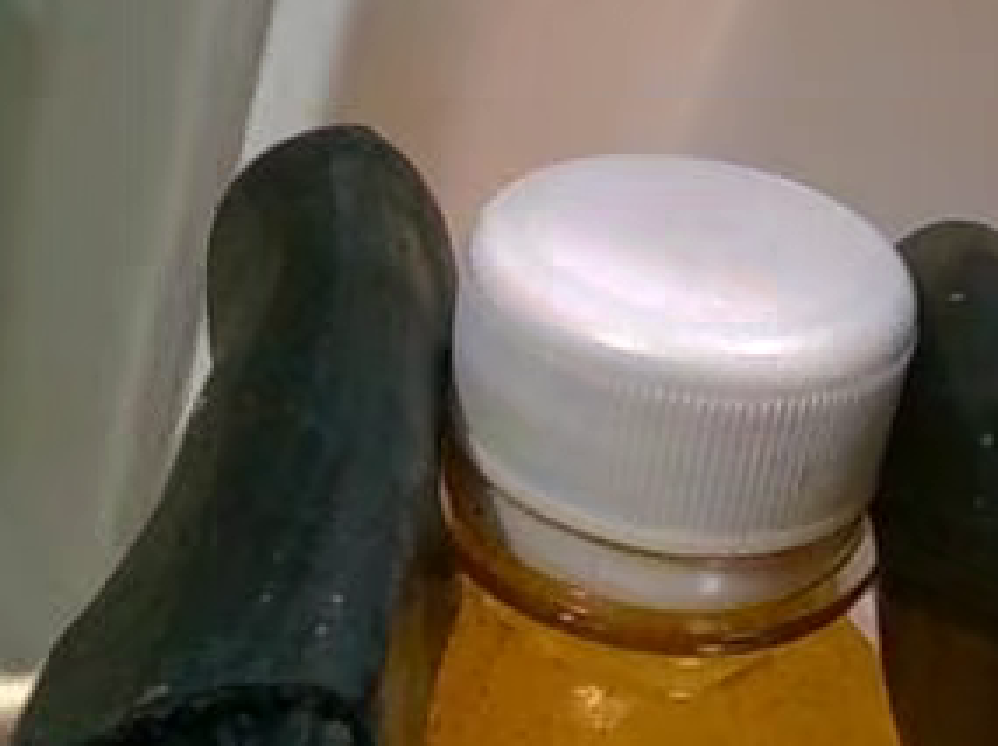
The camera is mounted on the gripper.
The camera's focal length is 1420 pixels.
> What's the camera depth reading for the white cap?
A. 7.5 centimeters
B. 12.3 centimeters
A.
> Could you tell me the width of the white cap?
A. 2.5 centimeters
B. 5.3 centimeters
A.
